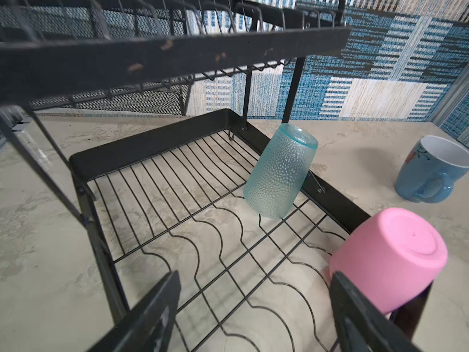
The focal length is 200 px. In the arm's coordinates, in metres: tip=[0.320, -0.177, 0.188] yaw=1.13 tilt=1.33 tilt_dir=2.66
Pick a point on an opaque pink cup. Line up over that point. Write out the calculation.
Opaque pink cup: pixel (391, 257)
Where the gripper would land: (235, 349)
Offset right in the image ≈ 0.129 m
Offset up in the image ≈ 0.044 m
Image right, in the arm's axes = (cos(yaw), sin(yaw)) = (cos(1.13), sin(1.13)) = (0.427, 0.904)
Image up, in the arm's axes = (-sin(yaw), cos(yaw)) = (-0.904, 0.427)
Move = offset right × image right + offset up × image up = 0.129 × (0.427, 0.904) + 0.044 × (-0.904, 0.427) = (0.015, 0.135) m
Goal = tip + move = (0.320, -0.177) + (0.015, 0.135) = (0.335, -0.042) m
Distance to move = √(0.015² + 0.135²) = 0.136 m
Lined up already (within 0.02 m)? 0.136 ≥ 0.02, so no
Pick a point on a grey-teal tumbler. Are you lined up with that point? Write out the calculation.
Grey-teal tumbler: pixel (275, 181)
Where the gripper would land: (235, 349)
Offset right in the image ≈ 0.042 m
Offset up in the image ≈ 0.166 m
Image right, in the arm's axes = (cos(yaw), sin(yaw)) = (cos(1.13), sin(1.13)) = (0.427, 0.904)
Image up, in the arm's axes = (-sin(yaw), cos(yaw)) = (-0.904, 0.427)
Move = offset right × image right + offset up × image up = 0.042 × (0.427, 0.904) + 0.166 × (-0.904, 0.427) = (-0.132, 0.109) m
Goal = tip + move = (0.320, -0.177) + (-0.132, 0.109) = (0.188, -0.068) m
Distance to move = √((-0.132)² + 0.109²) = 0.171 m
Lined up (within 0.02 m)? 0.171 ≥ 0.02, so no
